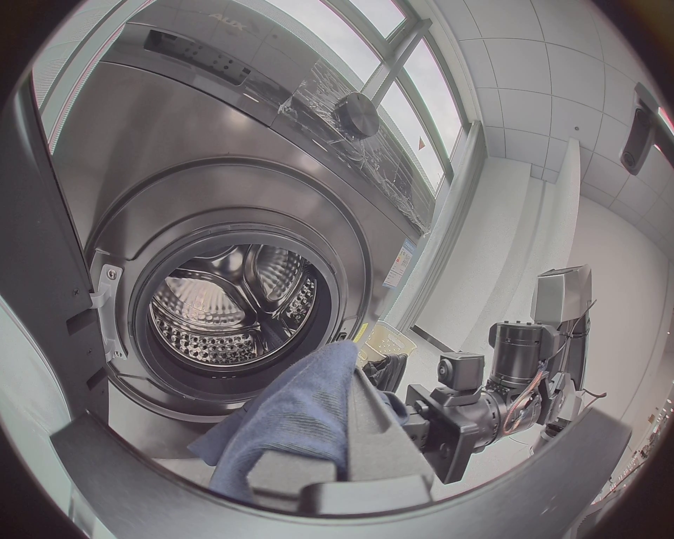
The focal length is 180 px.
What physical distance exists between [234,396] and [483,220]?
2868 mm

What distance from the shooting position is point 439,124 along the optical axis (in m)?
1.403

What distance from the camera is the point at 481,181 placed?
2015 mm

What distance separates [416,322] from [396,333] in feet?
5.317

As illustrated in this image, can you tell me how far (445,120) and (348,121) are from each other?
222.7 centimetres

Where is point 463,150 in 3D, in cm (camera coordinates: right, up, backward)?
(155.8, 145.8, -169.8)

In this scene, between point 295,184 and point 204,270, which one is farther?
point 204,270

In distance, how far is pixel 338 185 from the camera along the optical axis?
0.715 feet

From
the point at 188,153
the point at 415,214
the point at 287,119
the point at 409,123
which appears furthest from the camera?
the point at 409,123

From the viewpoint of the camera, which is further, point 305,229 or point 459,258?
point 459,258

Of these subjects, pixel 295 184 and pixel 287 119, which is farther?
pixel 295 184

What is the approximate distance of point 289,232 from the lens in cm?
21.3

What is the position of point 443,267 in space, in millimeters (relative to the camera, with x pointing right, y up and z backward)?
(1383, 26, -2158)

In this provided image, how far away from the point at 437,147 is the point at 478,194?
112.2cm

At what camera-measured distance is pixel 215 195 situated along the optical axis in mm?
151

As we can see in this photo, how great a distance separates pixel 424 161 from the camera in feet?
4.987

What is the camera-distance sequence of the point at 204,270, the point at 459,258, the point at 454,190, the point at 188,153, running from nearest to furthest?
the point at 188,153
the point at 204,270
the point at 454,190
the point at 459,258

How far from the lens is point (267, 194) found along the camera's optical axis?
18.1 cm

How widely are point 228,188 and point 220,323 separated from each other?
469 millimetres

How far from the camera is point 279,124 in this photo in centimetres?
14.6

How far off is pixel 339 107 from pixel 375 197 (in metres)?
0.133

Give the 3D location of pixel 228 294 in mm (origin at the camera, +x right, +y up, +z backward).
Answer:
(-312, -75, -479)

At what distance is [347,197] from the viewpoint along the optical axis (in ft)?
0.768
